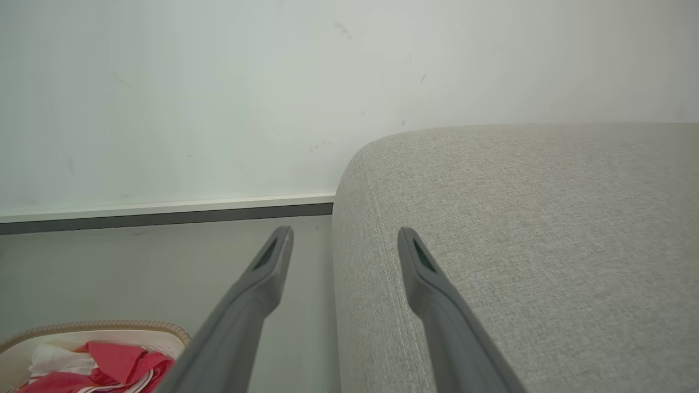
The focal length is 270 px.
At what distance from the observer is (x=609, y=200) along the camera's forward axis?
204 mm

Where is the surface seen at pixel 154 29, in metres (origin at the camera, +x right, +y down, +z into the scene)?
(-0.333, -0.324, 0.443)

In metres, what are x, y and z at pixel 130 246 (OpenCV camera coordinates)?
(-0.546, 0.074, 0.656)

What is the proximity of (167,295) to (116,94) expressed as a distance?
41.6 cm

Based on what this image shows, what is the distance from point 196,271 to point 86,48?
1.542 feet

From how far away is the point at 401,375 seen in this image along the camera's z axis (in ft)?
0.53

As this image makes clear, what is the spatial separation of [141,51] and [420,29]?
1.656 ft

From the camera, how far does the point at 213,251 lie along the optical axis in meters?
0.65

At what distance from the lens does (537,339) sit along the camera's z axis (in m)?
0.14

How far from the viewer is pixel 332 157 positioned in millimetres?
638

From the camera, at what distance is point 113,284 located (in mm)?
572

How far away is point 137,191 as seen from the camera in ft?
2.12

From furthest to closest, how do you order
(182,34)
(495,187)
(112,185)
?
(112,185) → (182,34) → (495,187)

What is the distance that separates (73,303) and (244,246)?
36.4cm

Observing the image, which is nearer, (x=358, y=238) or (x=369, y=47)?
(x=358, y=238)

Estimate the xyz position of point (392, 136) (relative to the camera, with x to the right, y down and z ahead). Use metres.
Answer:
(0.061, -0.112, 0.369)

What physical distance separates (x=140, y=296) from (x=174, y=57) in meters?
0.48

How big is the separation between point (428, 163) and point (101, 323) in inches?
18.46

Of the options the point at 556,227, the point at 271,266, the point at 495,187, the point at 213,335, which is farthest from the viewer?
the point at 495,187

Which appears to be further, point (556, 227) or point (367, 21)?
point (367, 21)

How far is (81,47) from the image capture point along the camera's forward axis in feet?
1.46

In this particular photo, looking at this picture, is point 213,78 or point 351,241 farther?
point 213,78

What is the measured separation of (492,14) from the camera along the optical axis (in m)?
0.47
